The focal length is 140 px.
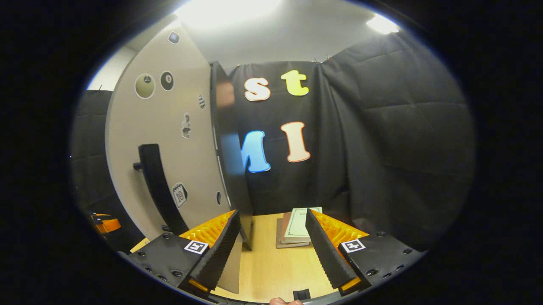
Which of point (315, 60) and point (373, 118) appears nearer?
point (373, 118)

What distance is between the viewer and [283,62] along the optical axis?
34.20 inches

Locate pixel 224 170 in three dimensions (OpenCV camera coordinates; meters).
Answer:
(-0.149, 0.054, 0.405)

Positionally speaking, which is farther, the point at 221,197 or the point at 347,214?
the point at 347,214

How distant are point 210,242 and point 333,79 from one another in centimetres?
112.3

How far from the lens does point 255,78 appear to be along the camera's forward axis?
856 millimetres

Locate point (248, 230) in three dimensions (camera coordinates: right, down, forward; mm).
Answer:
(-108, 388, 524)

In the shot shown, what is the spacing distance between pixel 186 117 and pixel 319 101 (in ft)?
2.955

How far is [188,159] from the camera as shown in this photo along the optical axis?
0.753ft

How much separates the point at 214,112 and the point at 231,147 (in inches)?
7.63

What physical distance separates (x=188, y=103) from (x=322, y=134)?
32.40 inches

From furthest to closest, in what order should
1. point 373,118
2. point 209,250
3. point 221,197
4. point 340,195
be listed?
1. point 340,195
2. point 373,118
3. point 221,197
4. point 209,250

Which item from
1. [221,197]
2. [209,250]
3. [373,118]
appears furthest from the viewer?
[373,118]

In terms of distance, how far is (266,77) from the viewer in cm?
86.5

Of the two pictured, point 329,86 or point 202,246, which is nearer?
point 202,246

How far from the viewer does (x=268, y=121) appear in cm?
86.6

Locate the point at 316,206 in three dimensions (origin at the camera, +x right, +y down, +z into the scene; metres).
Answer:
(0.330, 0.426, 0.899)

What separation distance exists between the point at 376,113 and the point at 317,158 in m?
0.526

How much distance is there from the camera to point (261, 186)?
0.867 metres

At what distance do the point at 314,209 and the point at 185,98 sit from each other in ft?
2.439

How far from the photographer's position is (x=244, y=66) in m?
0.847

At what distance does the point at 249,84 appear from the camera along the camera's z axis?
33.15 inches

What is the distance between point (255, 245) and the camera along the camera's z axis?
546 mm
